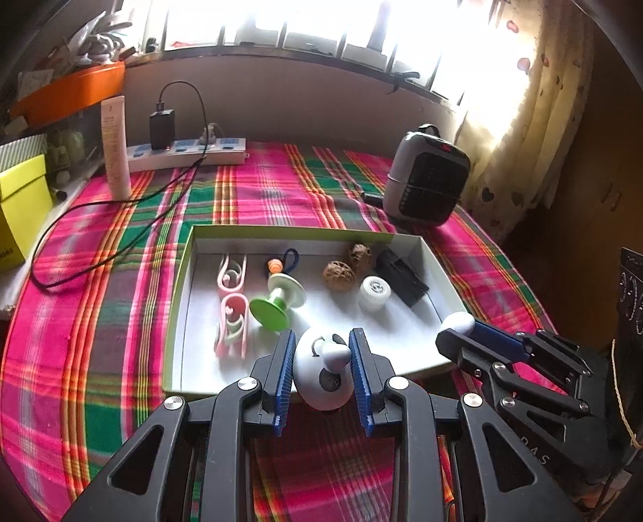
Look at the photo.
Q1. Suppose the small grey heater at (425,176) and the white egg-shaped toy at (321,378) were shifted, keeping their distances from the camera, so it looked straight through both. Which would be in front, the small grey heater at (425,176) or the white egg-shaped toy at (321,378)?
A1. the white egg-shaped toy

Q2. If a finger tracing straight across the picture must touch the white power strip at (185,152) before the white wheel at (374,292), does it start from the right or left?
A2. left

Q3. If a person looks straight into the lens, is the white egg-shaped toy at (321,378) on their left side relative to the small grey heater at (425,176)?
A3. no

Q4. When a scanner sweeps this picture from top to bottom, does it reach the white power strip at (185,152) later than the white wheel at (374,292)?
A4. no

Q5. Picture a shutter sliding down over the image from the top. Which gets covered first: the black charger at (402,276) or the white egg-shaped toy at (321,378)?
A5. the black charger

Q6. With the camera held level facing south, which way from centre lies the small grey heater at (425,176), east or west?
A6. west

